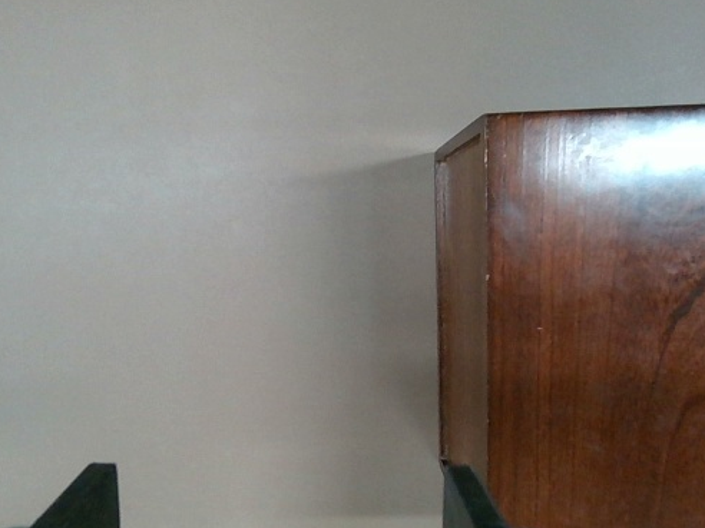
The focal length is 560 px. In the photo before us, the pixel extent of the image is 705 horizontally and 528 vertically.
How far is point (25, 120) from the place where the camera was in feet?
1.947

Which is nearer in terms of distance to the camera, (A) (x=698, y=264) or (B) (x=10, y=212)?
(A) (x=698, y=264)

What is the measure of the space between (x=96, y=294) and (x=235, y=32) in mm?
326

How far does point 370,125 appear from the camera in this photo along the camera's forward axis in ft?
1.969

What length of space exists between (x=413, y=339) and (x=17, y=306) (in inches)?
17.74

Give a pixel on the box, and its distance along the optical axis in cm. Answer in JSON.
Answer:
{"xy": [626, 336], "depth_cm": 40.3}

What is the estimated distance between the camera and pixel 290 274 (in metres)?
0.609

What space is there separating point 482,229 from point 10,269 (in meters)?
0.521

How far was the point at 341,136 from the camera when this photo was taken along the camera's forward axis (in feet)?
1.970

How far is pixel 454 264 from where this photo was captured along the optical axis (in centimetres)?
51.4

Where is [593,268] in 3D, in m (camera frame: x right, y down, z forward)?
(0.168, 0.003, 0.399)

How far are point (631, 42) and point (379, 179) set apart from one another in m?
0.294

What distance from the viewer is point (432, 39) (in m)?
0.596

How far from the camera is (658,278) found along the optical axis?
1.315ft

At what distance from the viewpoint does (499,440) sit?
406 mm

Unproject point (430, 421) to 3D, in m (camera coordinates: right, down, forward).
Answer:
(0.087, 0.176, 0.622)

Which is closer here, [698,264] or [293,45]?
[698,264]
